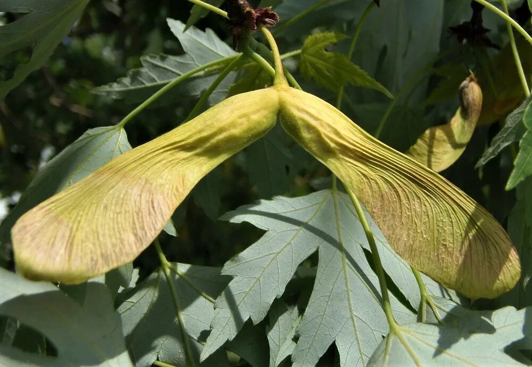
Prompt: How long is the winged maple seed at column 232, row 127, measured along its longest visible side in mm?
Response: 76 mm.

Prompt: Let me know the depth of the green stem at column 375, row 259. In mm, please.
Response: 160 mm.

